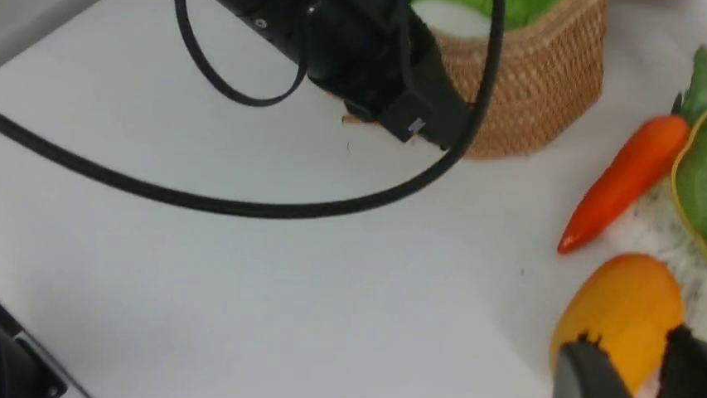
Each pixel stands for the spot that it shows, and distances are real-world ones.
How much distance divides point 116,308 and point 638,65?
20.08 inches

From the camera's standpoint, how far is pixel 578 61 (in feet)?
2.003

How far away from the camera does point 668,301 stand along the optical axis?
1.537 ft

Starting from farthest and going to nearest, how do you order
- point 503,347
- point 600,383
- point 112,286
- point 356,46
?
point 112,286 → point 503,347 → point 356,46 → point 600,383

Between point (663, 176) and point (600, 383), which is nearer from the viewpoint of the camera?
point (600, 383)

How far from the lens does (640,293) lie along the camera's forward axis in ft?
1.533

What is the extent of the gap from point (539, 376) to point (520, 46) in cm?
23.8

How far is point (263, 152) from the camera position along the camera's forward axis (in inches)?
28.37

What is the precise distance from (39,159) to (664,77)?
625 millimetres

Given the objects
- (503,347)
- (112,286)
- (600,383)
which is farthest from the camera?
(112,286)

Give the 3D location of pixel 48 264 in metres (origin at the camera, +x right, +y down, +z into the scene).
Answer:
(-0.281, 0.060, 0.687)

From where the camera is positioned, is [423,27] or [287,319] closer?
[423,27]

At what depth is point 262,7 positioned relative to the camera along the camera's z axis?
323 millimetres

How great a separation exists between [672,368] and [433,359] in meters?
0.436

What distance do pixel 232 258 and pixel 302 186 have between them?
0.092 m

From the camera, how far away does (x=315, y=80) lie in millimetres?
362

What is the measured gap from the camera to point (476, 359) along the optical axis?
0.523 m

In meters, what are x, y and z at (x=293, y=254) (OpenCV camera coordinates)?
(-0.050, 0.047, 0.625)

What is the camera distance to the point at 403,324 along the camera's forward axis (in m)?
0.556

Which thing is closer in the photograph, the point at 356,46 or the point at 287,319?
the point at 356,46

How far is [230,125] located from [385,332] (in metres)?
0.308

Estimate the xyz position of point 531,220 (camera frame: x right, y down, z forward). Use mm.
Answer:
(140, 17, 594)

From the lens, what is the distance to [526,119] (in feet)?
2.006
